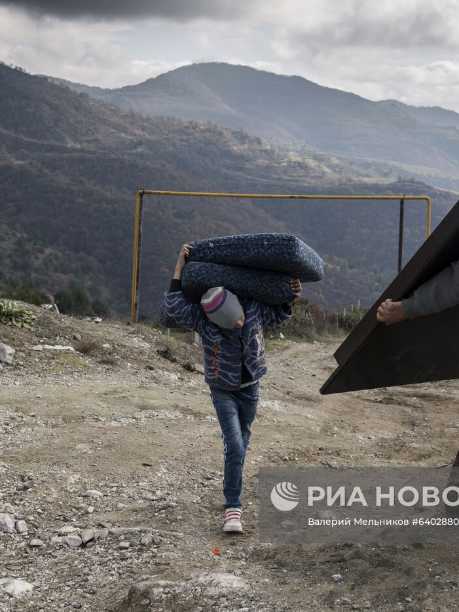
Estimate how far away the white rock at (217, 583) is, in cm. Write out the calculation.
Edge pixels: (194, 584), (246, 580)
Real size ≈ 22.0 cm
Size in the image = √((246 - 194)² + (584 - 580)²) = 52 px
Focal length ≈ 690 px
Depth = focal length × real size / size in the image = 690 × 22.0 / 52 = 291.9 cm
